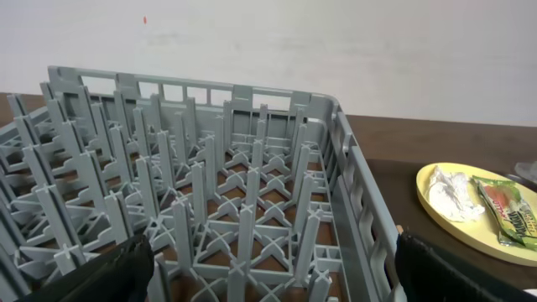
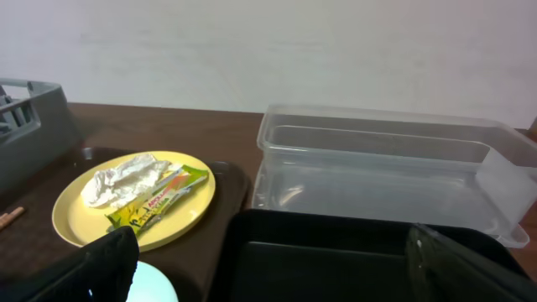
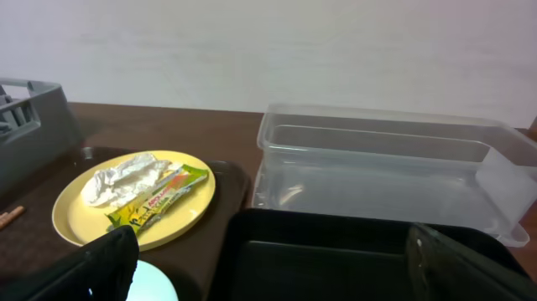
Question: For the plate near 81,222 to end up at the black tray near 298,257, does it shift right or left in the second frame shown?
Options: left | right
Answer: right

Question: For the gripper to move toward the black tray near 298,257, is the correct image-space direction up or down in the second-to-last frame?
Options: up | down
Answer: down

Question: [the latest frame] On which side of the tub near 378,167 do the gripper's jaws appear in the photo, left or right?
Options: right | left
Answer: left

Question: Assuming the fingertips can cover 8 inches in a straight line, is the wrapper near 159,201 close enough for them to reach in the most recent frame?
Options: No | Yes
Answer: No

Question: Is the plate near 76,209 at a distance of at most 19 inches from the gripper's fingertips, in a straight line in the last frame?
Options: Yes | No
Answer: Yes

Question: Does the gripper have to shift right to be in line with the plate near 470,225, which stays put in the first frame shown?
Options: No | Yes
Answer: Yes

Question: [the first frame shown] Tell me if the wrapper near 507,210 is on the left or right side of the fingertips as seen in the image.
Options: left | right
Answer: right

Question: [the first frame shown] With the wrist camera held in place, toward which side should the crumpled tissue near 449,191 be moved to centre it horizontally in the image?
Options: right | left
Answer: left

